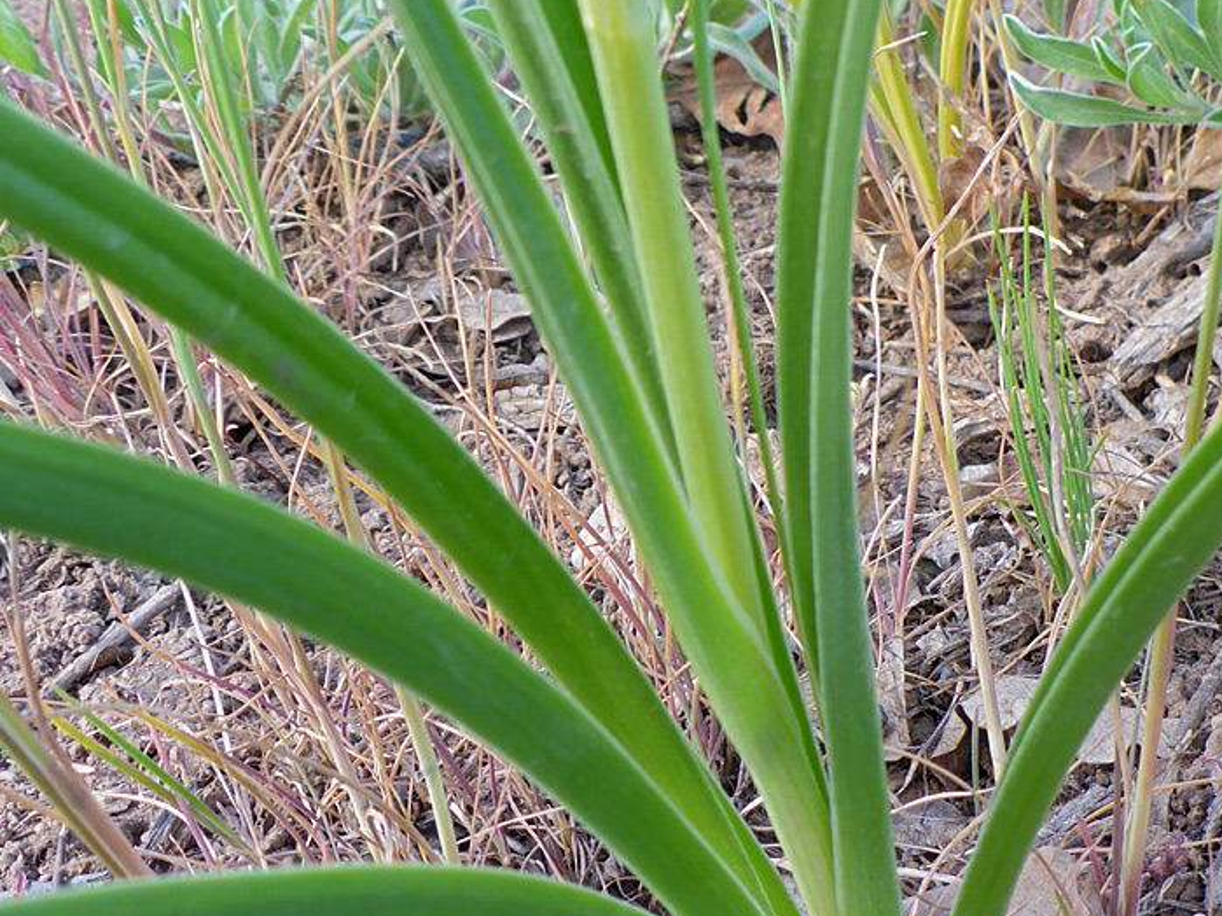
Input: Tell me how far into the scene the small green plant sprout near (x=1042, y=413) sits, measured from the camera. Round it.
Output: Approximately 0.35 meters.
